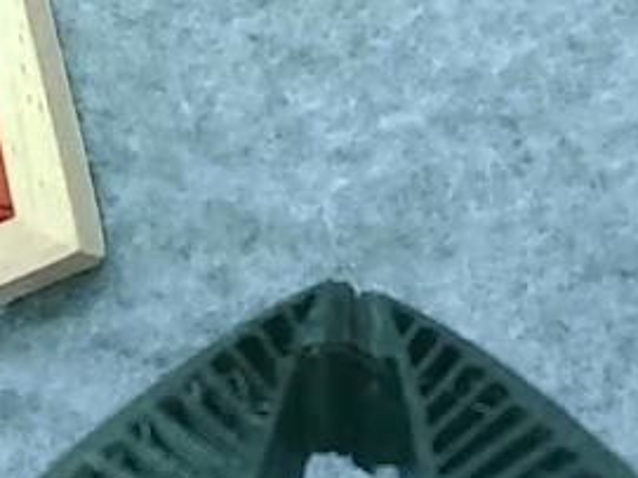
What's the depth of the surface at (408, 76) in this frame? 6.3 in
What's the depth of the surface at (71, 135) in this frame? 6.8 in
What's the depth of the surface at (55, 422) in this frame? 6.7 in
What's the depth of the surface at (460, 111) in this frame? 6.1 in
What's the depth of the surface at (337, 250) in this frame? 6.3 in
